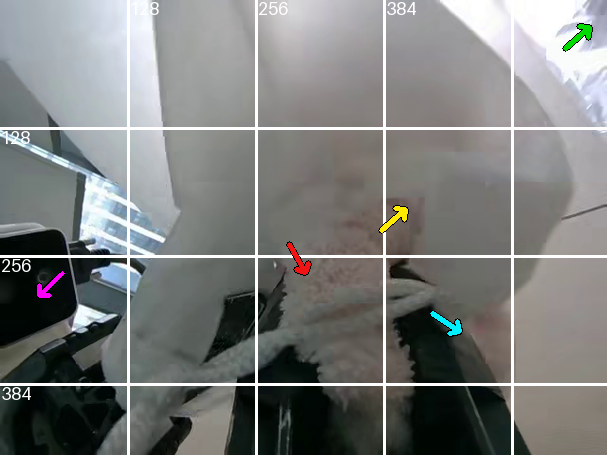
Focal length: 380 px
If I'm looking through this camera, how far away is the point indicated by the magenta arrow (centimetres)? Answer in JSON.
{"result_cm": 15.5}
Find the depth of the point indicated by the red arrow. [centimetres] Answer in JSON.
{"result_cm": 6.5}
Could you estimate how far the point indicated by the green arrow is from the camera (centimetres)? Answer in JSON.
{"result_cm": 19.3}
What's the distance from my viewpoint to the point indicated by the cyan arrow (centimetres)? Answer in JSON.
{"result_cm": 6.4}
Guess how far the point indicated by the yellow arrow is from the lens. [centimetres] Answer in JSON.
{"result_cm": 8.4}
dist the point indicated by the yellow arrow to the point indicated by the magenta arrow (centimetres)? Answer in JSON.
{"result_cm": 15.4}
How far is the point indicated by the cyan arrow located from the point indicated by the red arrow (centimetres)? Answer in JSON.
{"result_cm": 2.8}
